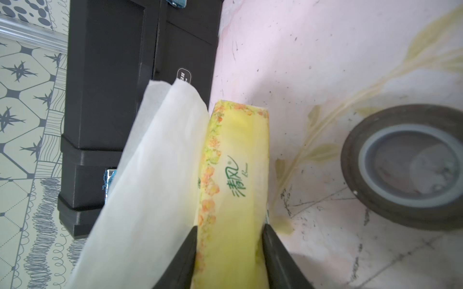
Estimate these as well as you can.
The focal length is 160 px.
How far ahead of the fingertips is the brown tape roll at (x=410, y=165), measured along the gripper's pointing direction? Approximately 0.7 inches
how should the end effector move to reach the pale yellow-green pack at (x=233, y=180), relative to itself Right by 0.1 inches, up by 1.2 inches, forward by 0.3 inches
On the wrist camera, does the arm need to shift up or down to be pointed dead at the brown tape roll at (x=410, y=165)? Up
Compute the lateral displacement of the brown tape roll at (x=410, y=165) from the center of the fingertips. Right by 4.2 inches
